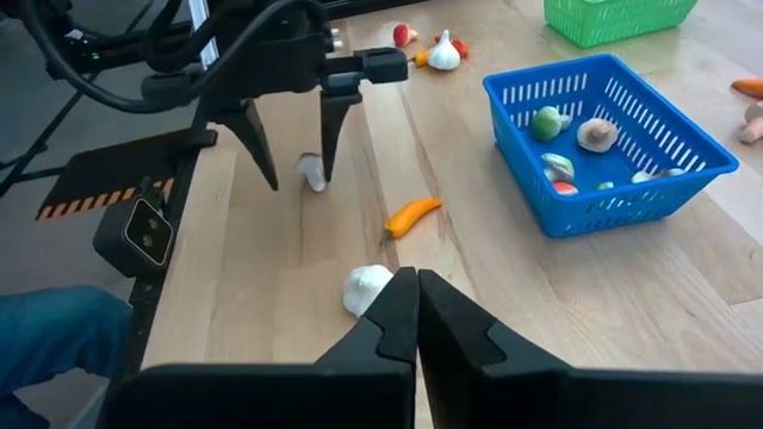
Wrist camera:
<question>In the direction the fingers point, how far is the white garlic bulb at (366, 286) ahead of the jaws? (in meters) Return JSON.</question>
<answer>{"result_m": 0.117}</answer>
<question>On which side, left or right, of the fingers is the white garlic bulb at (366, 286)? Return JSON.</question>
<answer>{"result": "left"}</answer>
